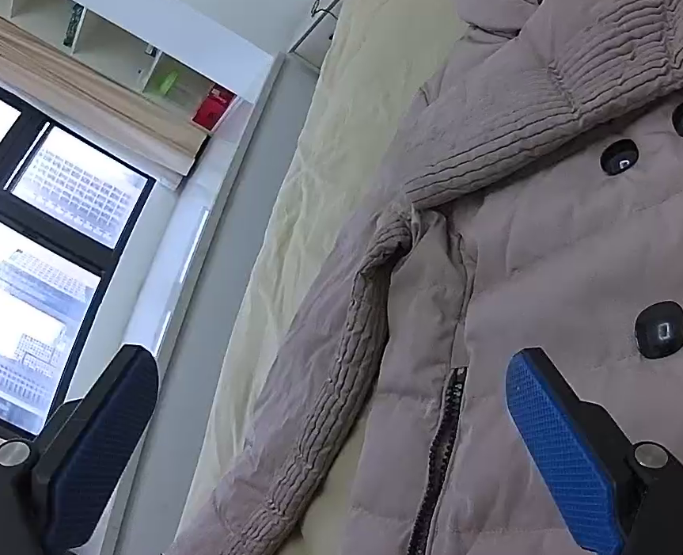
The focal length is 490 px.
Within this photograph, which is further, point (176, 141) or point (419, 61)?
point (176, 141)

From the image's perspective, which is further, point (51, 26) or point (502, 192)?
point (51, 26)

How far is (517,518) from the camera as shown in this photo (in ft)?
0.82

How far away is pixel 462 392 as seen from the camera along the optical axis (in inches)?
13.04

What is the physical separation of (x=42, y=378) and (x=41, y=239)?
71.9 centimetres

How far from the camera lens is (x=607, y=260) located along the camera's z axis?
0.28 m

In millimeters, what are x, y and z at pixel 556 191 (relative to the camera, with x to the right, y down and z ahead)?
(160, -61, 334)

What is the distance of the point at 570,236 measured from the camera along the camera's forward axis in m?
0.31

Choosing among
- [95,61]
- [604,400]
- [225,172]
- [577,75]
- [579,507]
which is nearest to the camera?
[579,507]

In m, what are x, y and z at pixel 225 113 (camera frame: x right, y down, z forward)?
(-0.635, -0.888, 2.515)

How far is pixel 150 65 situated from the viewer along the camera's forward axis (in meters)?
2.48

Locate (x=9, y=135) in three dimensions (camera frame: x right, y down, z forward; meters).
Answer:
(-1.861, -0.742, 2.187)

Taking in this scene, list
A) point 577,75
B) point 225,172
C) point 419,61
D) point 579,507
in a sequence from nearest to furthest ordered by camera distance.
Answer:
point 579,507
point 577,75
point 419,61
point 225,172

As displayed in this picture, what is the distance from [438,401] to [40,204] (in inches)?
101.57

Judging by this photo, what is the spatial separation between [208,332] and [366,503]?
4.163 ft

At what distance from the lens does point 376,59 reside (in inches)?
32.84

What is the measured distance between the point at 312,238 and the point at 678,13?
0.58 m

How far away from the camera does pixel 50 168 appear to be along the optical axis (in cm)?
231.3

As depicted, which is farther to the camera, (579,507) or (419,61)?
(419,61)

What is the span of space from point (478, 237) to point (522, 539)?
0.766 feet

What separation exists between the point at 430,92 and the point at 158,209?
2351 mm

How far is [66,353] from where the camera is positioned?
85.54 inches

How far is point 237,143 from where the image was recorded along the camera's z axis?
1.88 metres
